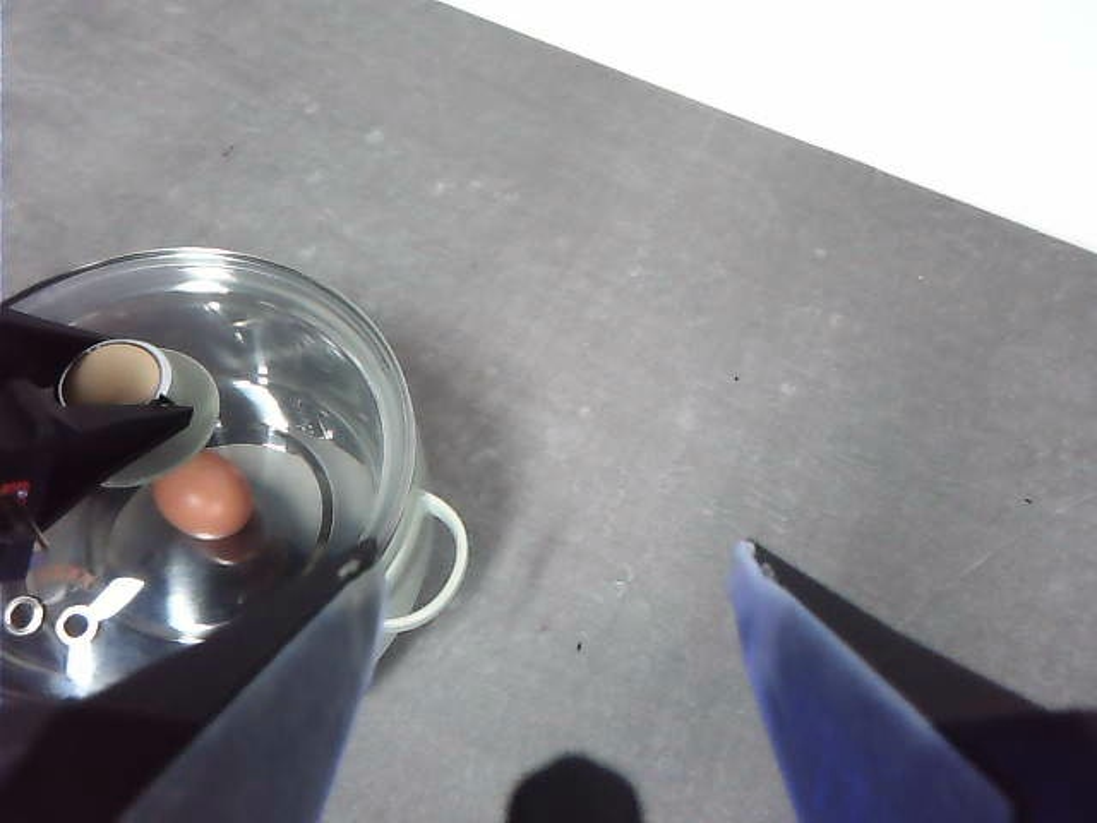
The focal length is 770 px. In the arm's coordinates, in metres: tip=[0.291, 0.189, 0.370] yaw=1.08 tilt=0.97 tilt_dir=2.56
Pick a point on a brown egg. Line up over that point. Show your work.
Brown egg: at (203, 498)
Where the gripper would land: (466, 810)
Error right in the image ≈ -0.151 m
Error up in the image ≈ 0.132 m
Image right, in the arm's axes = (cos(yaw), sin(yaw)) = (cos(1.08), sin(1.08)) = (0.471, 0.882)
Image up, in the arm's axes = (-sin(yaw), cos(yaw)) = (-0.882, 0.471)
Move = error right · image right + error up · image up = -0.151 · (0.471, 0.882) + 0.132 · (-0.882, 0.471) = (-0.188, -0.071) m
Target = tip + move = (0.291, 0.189) + (-0.188, -0.071) = (0.103, 0.118) m
Length of the move = √((-0.188)² + (-0.071)²) = 0.201 m
Lined up before moving (within 0.02 m)? 0.201 ≥ 0.02, so no
